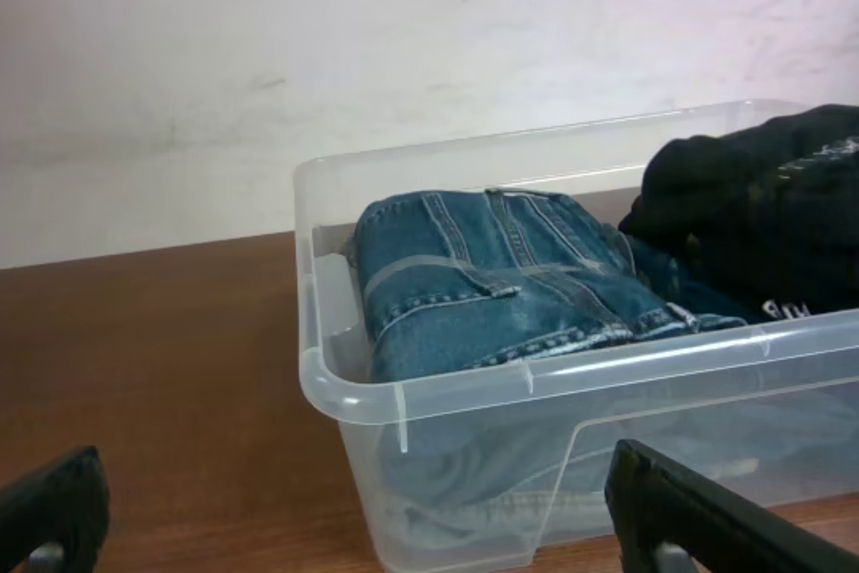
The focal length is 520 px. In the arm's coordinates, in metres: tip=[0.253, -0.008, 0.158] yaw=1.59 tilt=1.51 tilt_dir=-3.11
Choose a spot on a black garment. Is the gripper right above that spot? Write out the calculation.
Black garment: pixel (750, 206)
Spot straight below the gripper: below the image
Offset right in the image ≈ 0.200 m
Offset up in the image ≈ 0.188 m
Image right, in the arm's axes = (cos(yaw), sin(yaw)) = (cos(1.59), sin(1.59)) = (-0.019, 1.000)
Image up, in the arm's axes = (-sin(yaw), cos(yaw)) = (-1.000, -0.019)
Move = offset right * image right + offset up * image up = 0.200 * (-0.019, 1.000) + 0.188 * (-1.000, -0.019) = (-0.192, 0.196) m
Goal = tip + move = (0.253, -0.008) + (-0.192, 0.196) = (0.061, 0.188) m
Distance to move = sqrt((-0.192)^2 + 0.196^2) = 0.274 m
Lined up (within 0.02 m)? 0.274 >= 0.02, so no
